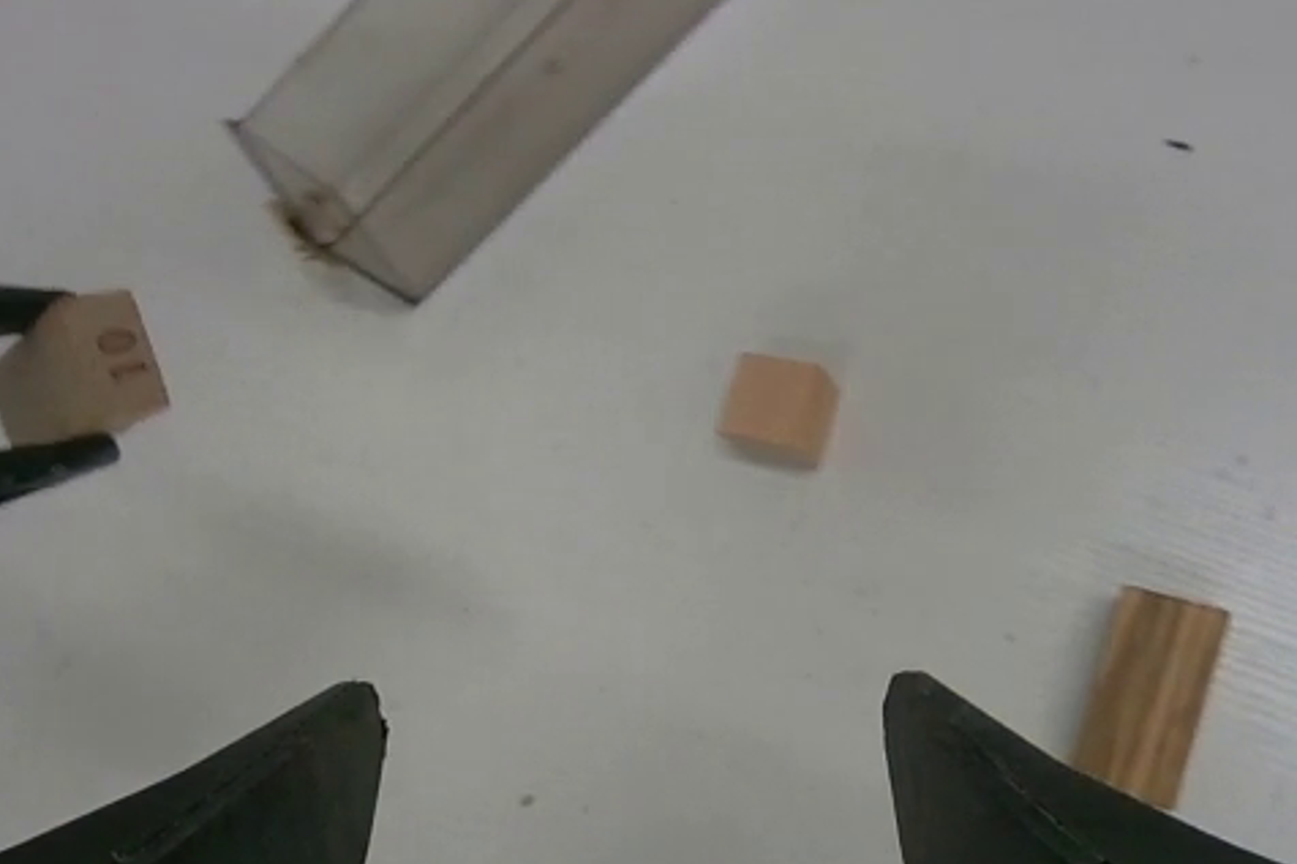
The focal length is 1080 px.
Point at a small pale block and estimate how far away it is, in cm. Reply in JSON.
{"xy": [783, 402], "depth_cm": 36.1}
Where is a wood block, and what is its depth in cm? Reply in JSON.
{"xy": [1164, 641], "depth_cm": 30.9}
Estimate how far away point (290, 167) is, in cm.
45.0
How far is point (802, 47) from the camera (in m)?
0.41
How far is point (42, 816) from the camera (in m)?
0.49
